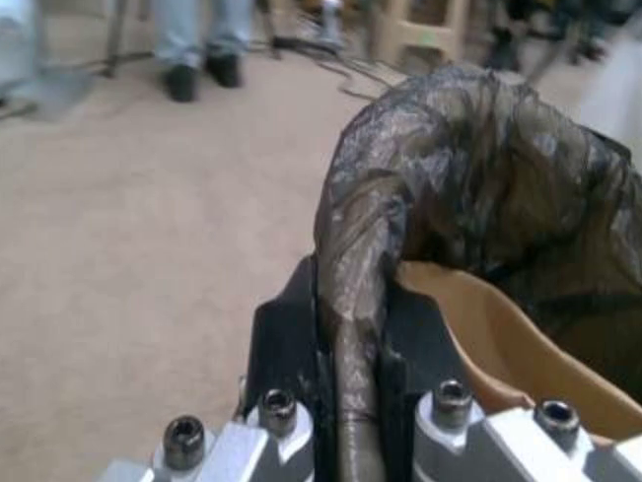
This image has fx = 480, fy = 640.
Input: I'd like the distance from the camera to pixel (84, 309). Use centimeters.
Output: Approx. 73.8 centimeters
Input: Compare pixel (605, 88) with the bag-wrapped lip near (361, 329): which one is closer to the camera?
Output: The bag-wrapped lip near (361, 329)
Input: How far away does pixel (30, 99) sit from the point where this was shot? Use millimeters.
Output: Approx. 1251 millimeters
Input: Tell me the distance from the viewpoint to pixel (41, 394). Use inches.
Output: Approx. 24.1 inches
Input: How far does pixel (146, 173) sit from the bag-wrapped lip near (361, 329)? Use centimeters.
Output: Approx. 104.9 centimeters
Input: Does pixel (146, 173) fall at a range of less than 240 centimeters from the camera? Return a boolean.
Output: True
